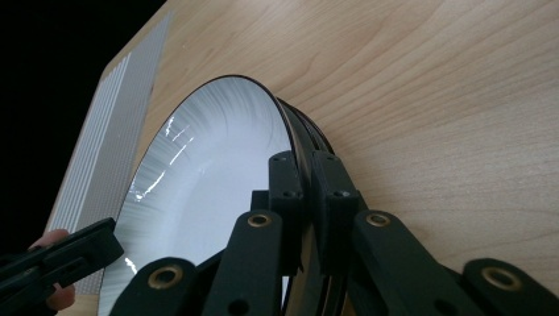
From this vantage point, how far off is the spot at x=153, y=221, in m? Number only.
0.213
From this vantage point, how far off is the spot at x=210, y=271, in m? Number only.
0.064
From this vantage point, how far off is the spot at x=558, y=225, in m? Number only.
0.097
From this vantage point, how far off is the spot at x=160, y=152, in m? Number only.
0.214
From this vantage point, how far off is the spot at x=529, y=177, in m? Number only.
0.106
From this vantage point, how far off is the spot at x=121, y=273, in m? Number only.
0.196
